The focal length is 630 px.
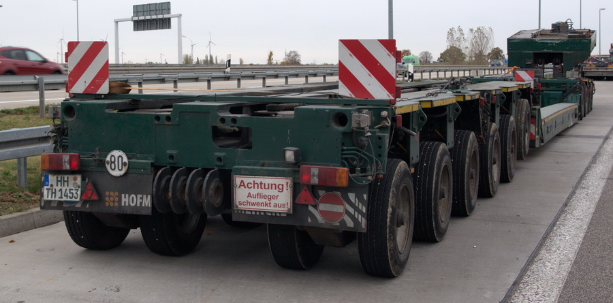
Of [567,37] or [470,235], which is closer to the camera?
[470,235]

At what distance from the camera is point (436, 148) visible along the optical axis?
6.02 metres

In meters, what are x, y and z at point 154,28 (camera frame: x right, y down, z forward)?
(-14.45, -11.70, 59.44)

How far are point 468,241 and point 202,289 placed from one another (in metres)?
2.81

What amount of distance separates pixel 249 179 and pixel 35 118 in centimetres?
945

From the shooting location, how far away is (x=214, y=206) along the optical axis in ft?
15.6

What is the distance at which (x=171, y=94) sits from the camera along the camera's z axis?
5586 mm

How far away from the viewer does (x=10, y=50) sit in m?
23.1

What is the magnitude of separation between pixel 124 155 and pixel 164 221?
737mm

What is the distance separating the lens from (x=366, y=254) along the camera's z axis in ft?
15.6

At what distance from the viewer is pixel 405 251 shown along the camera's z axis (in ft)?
16.9

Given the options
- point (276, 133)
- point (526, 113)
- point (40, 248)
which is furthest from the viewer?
point (526, 113)

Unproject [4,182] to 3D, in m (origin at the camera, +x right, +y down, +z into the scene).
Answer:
(-3.52, 0.37, 7.30)

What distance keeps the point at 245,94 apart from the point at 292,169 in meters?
1.38

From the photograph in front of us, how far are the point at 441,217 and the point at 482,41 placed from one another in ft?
251

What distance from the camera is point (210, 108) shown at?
475cm

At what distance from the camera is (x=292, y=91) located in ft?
21.9

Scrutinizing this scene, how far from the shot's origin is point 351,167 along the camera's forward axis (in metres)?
4.41

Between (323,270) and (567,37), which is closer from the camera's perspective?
(323,270)

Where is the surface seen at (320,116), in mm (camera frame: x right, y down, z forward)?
(99, -246, 4430)

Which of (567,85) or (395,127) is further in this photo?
(567,85)

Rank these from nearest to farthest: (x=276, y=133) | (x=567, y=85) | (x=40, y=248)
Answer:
1. (x=276, y=133)
2. (x=40, y=248)
3. (x=567, y=85)

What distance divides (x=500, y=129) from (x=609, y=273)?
4.58m
